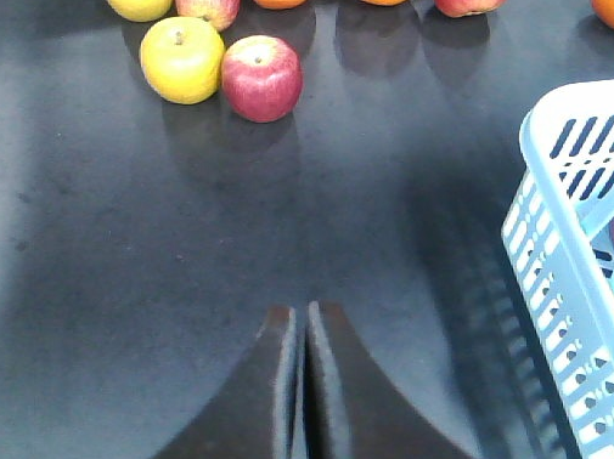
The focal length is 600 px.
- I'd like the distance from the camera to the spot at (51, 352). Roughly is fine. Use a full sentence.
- The spot at (51, 352) is at a depth of 18 inches.
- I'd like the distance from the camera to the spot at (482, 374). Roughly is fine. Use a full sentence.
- The spot at (482, 374) is at a depth of 18 inches.
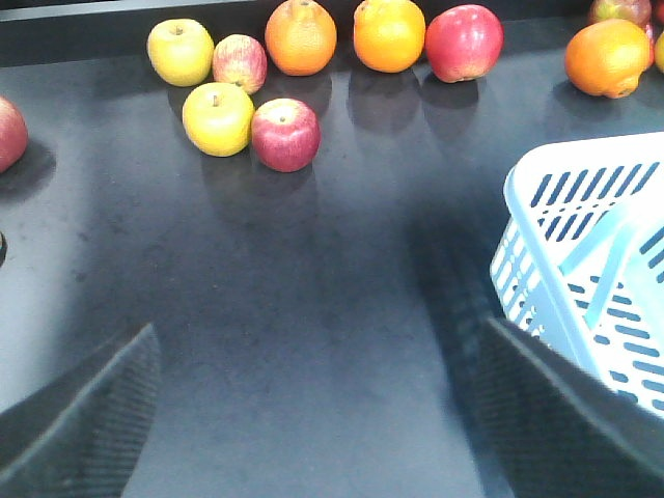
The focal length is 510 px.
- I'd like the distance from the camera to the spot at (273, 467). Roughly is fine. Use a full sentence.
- The spot at (273, 467) is at a depth of 16 inches.
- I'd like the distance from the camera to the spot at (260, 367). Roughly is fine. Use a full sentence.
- The spot at (260, 367) is at a depth of 18 inches.
